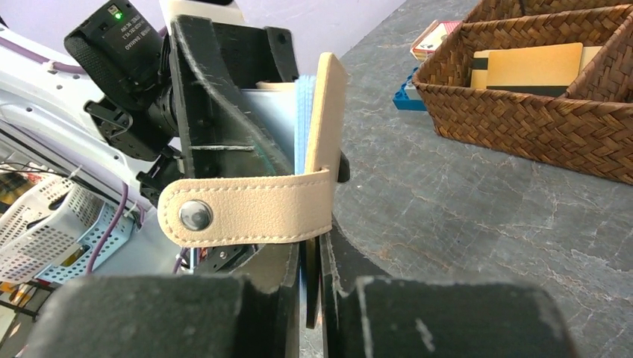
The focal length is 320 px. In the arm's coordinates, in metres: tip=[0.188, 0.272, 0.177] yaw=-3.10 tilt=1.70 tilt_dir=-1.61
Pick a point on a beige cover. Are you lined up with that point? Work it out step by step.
Beige cover: at (271, 209)
Spot straight below the gripper: (435, 339)
Offset right in the picture: about 0.014 m (as if seen from straight overhead; perspective puts the point's pixel left of the landing spot)
Offset up in the picture: about -0.034 m (as if seen from straight overhead; perspective puts the point's pixel above the landing spot)
Picture right, in the arm's axes = (cos(yaw), sin(yaw)) = (cos(-3.10), sin(-3.10)) = (-0.999, -0.042)
Picture up, in the arm's axes = (-sin(yaw), cos(yaw)) = (0.042, -0.999)
Move = offset right * picture right + offset up * picture up = 0.014 * (-0.999, -0.042) + (-0.034) * (0.042, -0.999) = (-0.015, 0.033) m
Goal = tip + move = (0.188, 0.272) + (-0.015, 0.033) = (0.173, 0.305) m
Distance to move = sqrt((-0.015)^2 + 0.033^2) = 0.036 m
Lined up (within 0.02 m)? 0.036 >= 0.02, so no
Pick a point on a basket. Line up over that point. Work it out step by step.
Basket: at (570, 133)
Spot straight below the gripper: (435, 339)
Offset right in the picture: about 0.146 m
Offset up in the picture: about 0.093 m
Picture right, in the arm's axes = (cos(yaw), sin(yaw)) = (cos(-3.10), sin(-3.10)) = (-0.999, -0.042)
Picture up, in the arm's axes = (-sin(yaw), cos(yaw)) = (0.042, -0.999)
Move = offset right * picture right + offset up * picture up = 0.146 * (-0.999, -0.042) + 0.093 * (0.042, -0.999) = (-0.142, -0.099) m
Goal = tip + move = (0.188, 0.272) + (-0.142, -0.099) = (0.046, 0.173) m
Distance to move = sqrt((-0.142)^2 + (-0.099)^2) = 0.173 m
Already lined up (within 0.02 m)? 0.173 >= 0.02, so no
